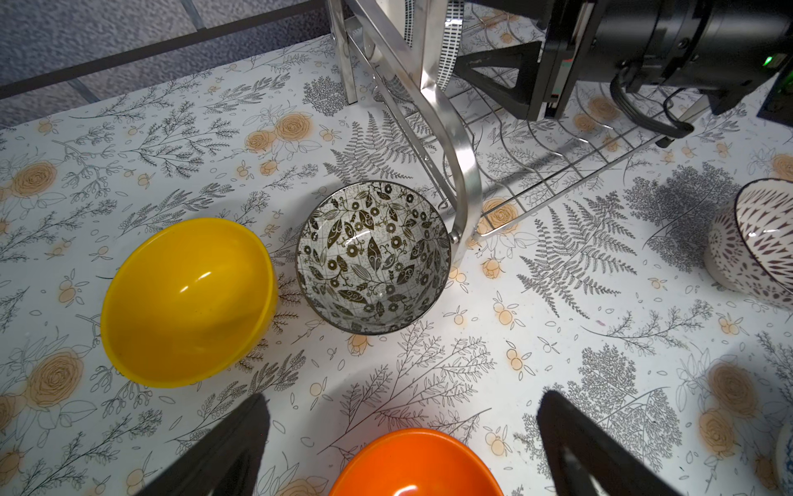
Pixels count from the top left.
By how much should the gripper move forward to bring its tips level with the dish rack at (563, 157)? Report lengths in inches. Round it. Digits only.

11

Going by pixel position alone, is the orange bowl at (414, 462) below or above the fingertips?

Below

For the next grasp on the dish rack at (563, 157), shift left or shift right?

right

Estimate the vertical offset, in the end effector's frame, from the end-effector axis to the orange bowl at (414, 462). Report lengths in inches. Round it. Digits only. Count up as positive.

-5

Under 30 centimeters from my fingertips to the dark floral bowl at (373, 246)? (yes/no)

Yes

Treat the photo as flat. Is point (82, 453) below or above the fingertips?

Below

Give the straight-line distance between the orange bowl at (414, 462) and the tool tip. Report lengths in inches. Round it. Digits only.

5

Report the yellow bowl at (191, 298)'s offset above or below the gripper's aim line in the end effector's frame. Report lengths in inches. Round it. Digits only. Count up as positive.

-2

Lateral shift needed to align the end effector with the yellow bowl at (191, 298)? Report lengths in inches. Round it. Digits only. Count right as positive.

-7

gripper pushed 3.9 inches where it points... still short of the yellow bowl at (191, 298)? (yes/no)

Yes

